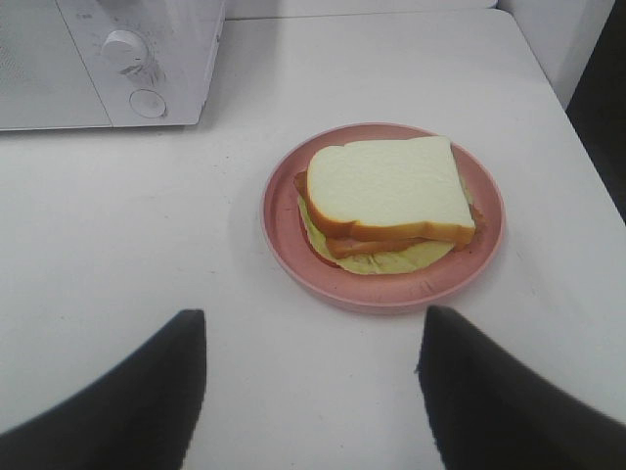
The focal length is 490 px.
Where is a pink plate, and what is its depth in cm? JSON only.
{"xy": [381, 293], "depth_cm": 39.6}
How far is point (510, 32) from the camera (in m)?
0.66
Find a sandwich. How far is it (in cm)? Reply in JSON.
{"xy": [385, 210], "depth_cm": 39.3}
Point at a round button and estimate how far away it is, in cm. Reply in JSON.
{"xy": [147, 103], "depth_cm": 50.1}
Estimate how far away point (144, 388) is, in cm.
8.1
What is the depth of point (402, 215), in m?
0.39
